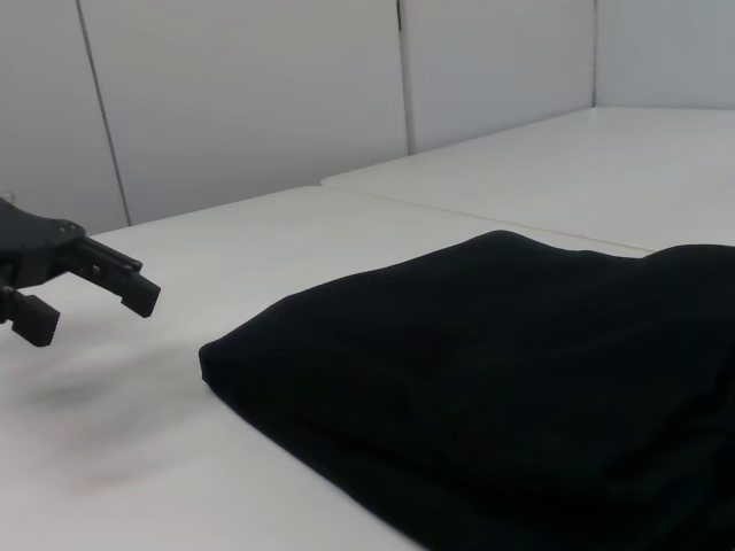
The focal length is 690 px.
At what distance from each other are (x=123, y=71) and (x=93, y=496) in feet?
2.11

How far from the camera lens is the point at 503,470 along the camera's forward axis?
30.0 centimetres

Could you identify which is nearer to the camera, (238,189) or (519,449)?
(519,449)

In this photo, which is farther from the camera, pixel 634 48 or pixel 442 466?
pixel 634 48

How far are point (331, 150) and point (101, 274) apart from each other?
596mm

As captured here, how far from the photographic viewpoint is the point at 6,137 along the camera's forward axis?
803 millimetres

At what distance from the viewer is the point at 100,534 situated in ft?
0.96

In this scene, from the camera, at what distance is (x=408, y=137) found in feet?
3.41

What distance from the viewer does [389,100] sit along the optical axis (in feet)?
3.30

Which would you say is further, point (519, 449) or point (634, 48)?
point (634, 48)

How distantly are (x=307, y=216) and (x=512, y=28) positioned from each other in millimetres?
536

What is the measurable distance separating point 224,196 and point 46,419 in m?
0.56

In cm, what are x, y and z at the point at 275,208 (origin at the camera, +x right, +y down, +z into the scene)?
(-11.6, -8.1, 81.0)

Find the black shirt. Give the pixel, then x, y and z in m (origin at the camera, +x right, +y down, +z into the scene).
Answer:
(504, 369), at (0.072, 0.050, 0.384)

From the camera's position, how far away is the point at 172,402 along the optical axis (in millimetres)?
395

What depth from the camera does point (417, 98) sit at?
102.7 centimetres

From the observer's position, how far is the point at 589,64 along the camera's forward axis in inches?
46.66

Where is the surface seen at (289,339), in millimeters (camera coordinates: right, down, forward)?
(-55, 40, 447)
